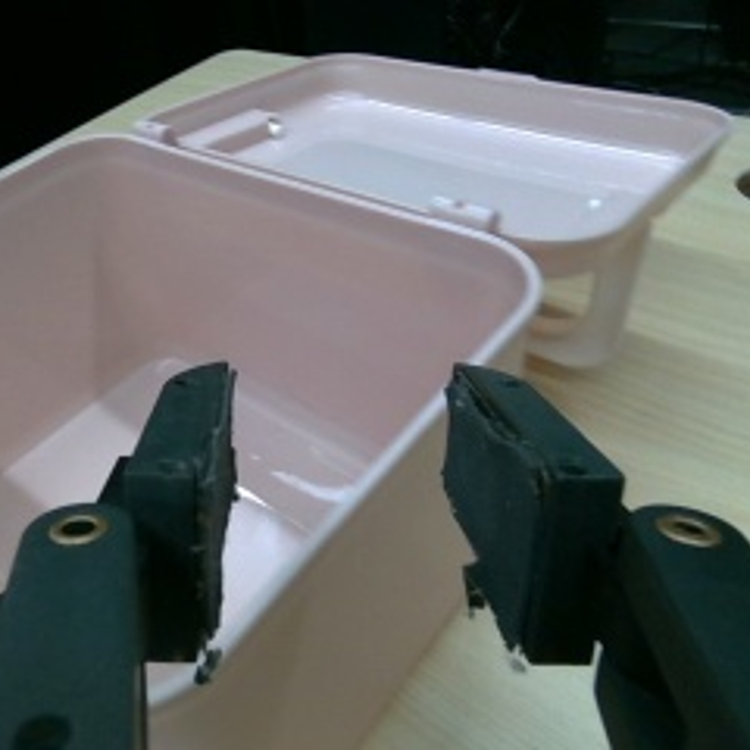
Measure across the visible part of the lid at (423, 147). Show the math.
Physical size ≈ 22.3 cm
Endpoints: (173, 107), (679, 188)
Size in the image = sqrt((679 - 173)^2 + (188 - 107)^2) = 512 px
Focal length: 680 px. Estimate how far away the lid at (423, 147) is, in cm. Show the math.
Distance = focal length * physical size / size in the image = 680 * 22.3 / 512 = 29.6 cm
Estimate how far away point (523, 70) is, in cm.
194.4
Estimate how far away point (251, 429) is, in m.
0.322
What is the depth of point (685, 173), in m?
0.248
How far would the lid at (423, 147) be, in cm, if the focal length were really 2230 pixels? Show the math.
Distance = focal length * physical size / size in the image = 2230 * 22.3 / 512 = 97.1 cm
